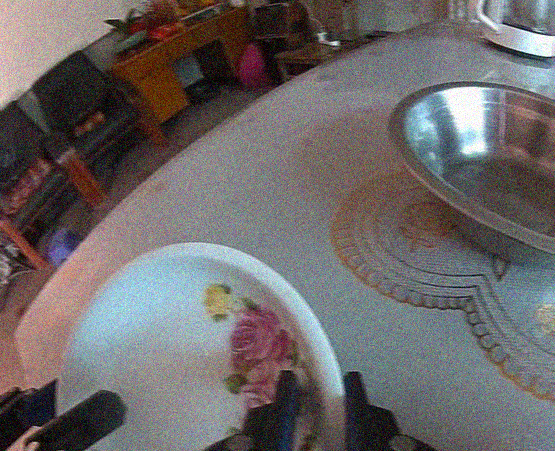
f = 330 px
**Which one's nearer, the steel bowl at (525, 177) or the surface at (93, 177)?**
the steel bowl at (525, 177)

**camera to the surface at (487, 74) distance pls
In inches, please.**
12.8 inches

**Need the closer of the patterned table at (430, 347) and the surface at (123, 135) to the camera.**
the patterned table at (430, 347)

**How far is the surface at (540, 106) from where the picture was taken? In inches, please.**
6.4 inches

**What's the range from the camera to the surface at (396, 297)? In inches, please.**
6.0 inches

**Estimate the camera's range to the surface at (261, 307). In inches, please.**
5.0 inches

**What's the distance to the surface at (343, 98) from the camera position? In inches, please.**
12.9 inches

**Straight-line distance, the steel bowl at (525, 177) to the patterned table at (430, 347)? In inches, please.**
6.0 inches

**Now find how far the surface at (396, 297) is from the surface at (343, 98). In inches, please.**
9.7 inches

